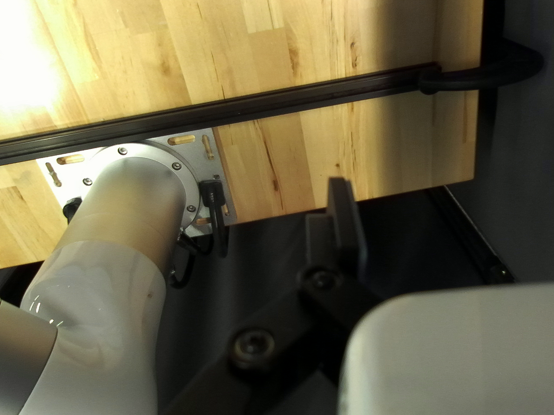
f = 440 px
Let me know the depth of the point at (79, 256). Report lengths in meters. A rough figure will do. 0.33
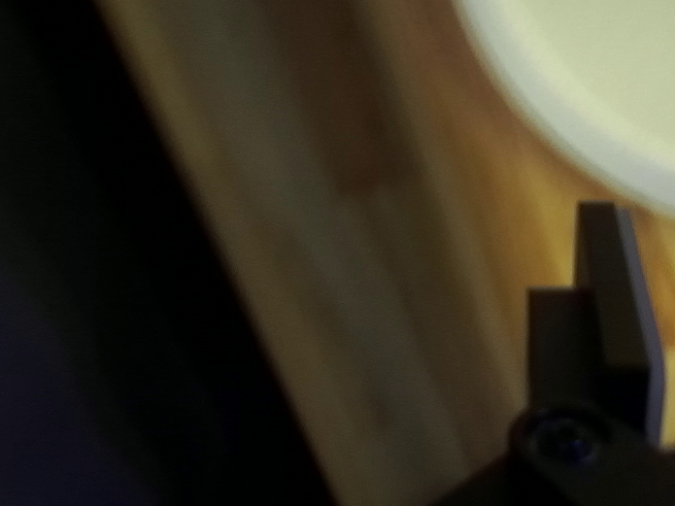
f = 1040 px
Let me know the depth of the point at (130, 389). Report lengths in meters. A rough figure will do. 0.51
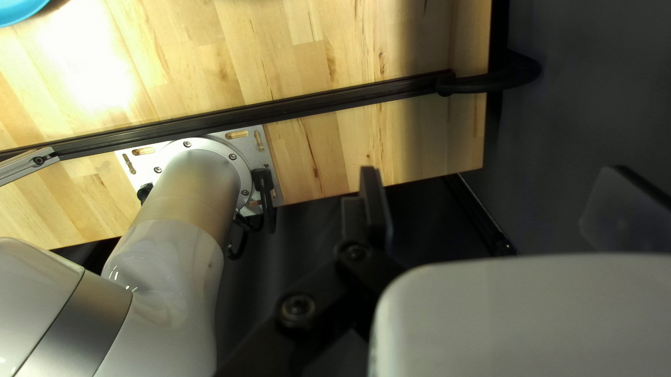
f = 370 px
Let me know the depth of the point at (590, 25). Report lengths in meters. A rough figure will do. 0.38
